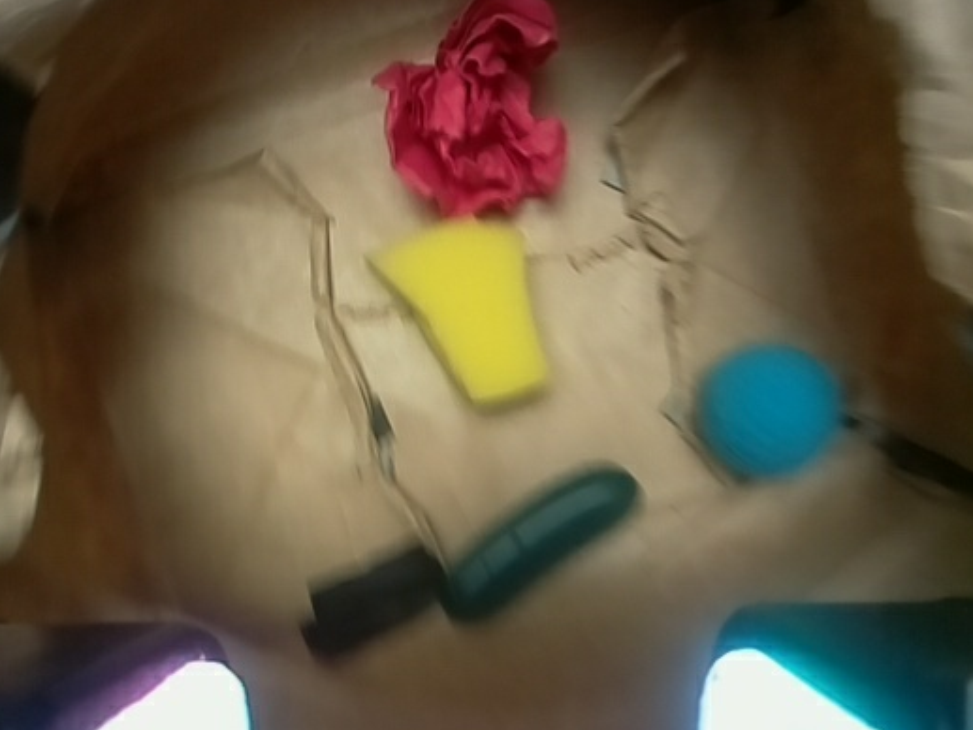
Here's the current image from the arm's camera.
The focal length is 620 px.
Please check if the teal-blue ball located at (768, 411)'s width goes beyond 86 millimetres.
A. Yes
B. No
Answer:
B
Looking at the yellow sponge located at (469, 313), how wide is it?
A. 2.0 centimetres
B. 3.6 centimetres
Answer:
B
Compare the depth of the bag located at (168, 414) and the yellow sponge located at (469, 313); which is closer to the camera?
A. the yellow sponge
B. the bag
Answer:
A
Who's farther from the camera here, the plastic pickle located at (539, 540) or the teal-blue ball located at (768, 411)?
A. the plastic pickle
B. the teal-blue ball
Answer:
A
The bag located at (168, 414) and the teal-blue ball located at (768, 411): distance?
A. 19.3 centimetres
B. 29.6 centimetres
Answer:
A
